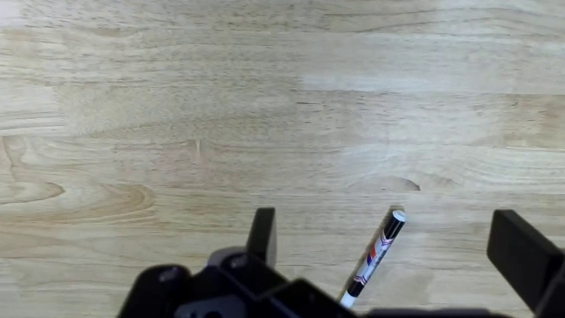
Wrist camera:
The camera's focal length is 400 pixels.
How far into the scene is the marker near column 374, row 256, counting from the camera?
=> 422 mm
How far is pixel column 466, row 256 located from pixel column 167, row 202?
=> 334 mm
If I'm looking through this camera, how far away is pixel column 494, row 56?
=> 343 mm
Depth reading at pixel column 453, row 170?
=> 389 mm
How much is the distance from the marker near column 374, row 256 to pixel column 20, row 48?
=> 395 mm
What's the distance from my viewpoint to pixel column 80, row 40?
=> 373 mm
